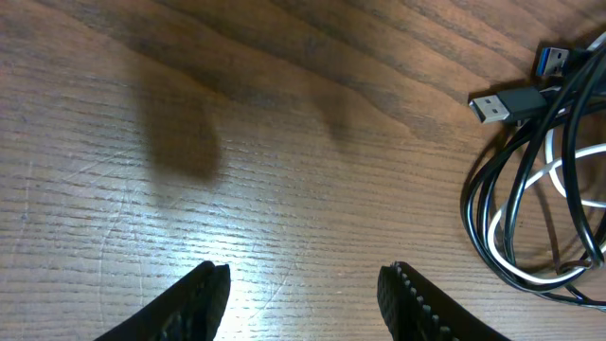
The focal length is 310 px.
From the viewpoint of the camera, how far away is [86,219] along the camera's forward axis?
0.111 m

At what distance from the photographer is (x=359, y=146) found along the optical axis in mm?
135

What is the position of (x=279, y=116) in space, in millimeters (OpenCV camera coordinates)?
(-10, -21, 121)

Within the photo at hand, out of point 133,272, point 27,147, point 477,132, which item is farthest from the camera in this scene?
point 477,132

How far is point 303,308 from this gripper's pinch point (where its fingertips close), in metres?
0.066

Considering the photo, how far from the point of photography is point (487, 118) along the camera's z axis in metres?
0.141

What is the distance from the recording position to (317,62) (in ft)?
0.391

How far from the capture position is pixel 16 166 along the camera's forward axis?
0.100 meters

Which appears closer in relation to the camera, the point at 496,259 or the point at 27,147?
the point at 27,147

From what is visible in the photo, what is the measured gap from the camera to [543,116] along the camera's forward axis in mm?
142

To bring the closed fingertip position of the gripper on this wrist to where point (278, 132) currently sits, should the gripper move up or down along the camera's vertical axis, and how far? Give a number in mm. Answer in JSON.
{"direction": "up", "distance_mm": 49}

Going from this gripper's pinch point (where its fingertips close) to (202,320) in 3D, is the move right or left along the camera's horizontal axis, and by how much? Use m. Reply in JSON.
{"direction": "left", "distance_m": 0.027}

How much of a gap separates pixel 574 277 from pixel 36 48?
29.6 centimetres

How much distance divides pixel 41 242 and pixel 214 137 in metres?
0.072

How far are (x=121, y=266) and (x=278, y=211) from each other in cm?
6.5

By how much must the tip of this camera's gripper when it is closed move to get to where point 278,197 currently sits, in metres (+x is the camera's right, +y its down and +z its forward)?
(-0.010, -0.022, 0.035)

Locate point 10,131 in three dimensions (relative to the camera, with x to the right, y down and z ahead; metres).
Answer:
(-0.094, -0.013, 0.097)

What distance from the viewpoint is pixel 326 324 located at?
159 millimetres

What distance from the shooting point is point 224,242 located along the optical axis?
0.129 m

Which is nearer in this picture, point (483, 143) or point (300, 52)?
point (300, 52)

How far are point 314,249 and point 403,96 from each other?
0.262 ft

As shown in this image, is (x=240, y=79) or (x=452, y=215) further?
(x=452, y=215)

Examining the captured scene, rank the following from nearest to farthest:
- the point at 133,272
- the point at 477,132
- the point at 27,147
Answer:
1. the point at 27,147
2. the point at 133,272
3. the point at 477,132

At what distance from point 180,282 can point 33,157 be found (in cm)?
7.1

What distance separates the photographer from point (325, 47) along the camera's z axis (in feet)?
0.388

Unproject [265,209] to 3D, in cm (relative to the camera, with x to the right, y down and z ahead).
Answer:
(-1.7, 1.6, 13.0)

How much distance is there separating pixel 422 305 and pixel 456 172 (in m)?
0.103
